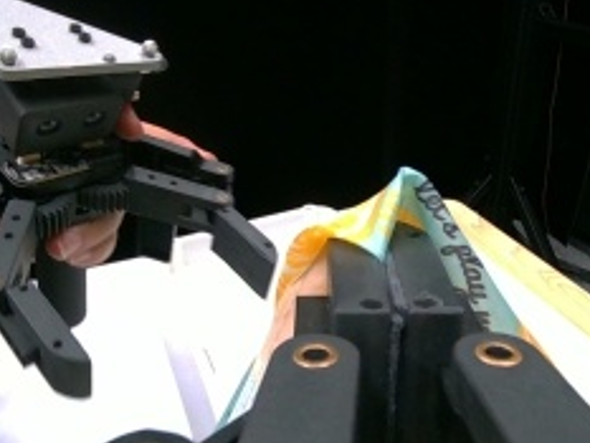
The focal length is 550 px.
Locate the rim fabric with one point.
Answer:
(414, 208)

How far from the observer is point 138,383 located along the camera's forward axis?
474 mm

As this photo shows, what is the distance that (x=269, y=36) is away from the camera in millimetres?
1328

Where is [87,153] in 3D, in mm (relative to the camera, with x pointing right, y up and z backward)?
(-89, 29, -242)

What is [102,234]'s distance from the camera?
0.852ft

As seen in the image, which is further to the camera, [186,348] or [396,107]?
[396,107]

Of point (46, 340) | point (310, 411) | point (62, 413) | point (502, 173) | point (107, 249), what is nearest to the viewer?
point (310, 411)

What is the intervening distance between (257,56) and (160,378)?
1013 millimetres

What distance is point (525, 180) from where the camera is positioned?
1.596 meters

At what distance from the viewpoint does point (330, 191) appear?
1.584 metres

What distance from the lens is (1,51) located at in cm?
19.2

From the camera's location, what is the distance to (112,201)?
0.804ft

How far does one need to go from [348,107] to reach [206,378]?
112.5cm

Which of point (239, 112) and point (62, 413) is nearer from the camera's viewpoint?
point (62, 413)

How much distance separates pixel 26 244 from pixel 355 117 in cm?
135.4

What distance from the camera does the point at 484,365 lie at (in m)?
0.065

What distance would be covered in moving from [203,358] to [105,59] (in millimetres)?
335

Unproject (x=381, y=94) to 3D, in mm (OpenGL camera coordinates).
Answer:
(238, 347, -1498)
